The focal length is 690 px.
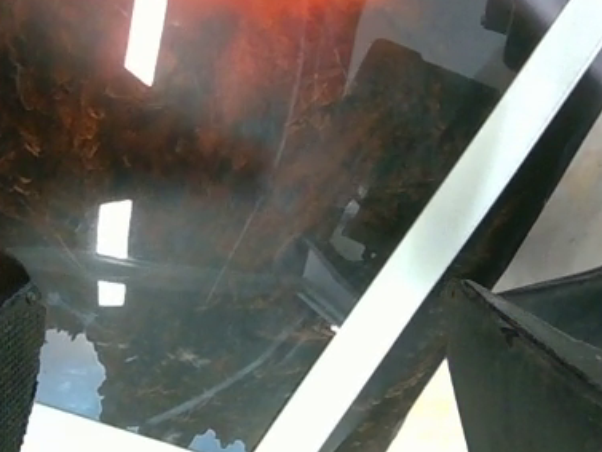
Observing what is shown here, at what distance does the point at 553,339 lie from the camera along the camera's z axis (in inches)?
4.48

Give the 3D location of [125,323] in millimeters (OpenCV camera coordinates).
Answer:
(-43, 24, 165)

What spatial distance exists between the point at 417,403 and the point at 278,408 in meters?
0.067

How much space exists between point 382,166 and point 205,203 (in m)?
0.055

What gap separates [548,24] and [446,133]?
46 mm

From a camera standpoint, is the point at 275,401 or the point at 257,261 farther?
the point at 275,401

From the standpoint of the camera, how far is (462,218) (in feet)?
0.733

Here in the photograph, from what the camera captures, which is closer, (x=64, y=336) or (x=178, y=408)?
(x=64, y=336)

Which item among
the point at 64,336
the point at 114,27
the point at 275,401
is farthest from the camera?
the point at 275,401

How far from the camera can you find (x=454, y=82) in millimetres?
197

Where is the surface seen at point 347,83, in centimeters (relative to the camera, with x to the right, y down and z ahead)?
(1.1, -3.6, 17.5)

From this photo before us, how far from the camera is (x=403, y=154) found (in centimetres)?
19.6

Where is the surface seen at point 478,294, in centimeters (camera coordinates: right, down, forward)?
(3.4, 1.3, 13.9)

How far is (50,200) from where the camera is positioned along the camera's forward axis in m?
0.141

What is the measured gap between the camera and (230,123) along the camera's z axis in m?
0.160

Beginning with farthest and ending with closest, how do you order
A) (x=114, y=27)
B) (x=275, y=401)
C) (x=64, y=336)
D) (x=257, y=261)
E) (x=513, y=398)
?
(x=275, y=401) > (x=257, y=261) > (x=64, y=336) > (x=114, y=27) > (x=513, y=398)

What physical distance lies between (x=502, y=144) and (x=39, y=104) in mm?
143

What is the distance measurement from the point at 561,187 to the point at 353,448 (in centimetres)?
11.7

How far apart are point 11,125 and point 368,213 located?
0.102 meters

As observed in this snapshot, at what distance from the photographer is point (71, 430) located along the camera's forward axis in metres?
0.168

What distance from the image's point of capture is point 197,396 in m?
0.189

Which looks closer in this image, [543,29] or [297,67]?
[297,67]

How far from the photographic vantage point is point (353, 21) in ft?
0.552
